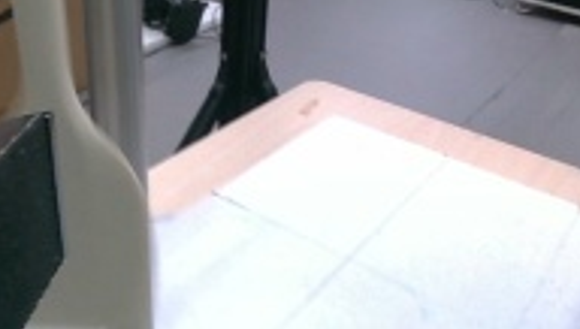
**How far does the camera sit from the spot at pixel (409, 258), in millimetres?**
505

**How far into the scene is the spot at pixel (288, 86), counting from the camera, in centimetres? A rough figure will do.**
229

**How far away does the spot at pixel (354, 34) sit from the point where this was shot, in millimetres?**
2770

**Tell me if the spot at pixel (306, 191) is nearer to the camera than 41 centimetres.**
no

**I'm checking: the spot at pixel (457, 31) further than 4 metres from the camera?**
no

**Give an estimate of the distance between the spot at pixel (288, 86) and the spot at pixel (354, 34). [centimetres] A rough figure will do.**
62

